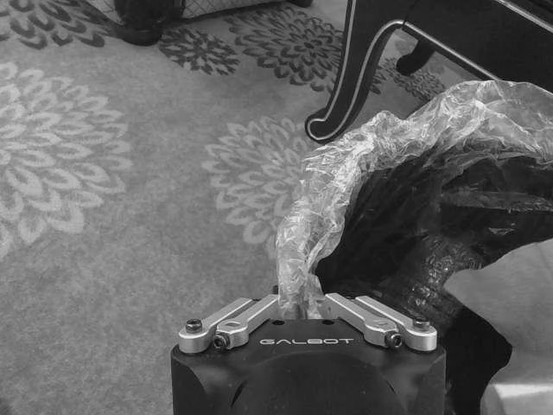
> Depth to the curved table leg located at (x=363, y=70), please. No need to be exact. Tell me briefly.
About 70 cm from the camera.
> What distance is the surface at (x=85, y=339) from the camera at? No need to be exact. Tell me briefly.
43 cm or so.
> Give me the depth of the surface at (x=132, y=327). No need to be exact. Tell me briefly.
45 cm or so.
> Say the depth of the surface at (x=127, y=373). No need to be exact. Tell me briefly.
42 cm, roughly.
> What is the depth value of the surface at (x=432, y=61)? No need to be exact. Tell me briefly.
Depth: 150 cm.
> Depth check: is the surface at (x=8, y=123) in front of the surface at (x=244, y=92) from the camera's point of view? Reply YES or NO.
YES
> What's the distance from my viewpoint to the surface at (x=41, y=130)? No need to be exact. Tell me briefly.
Estimated at 60 cm.
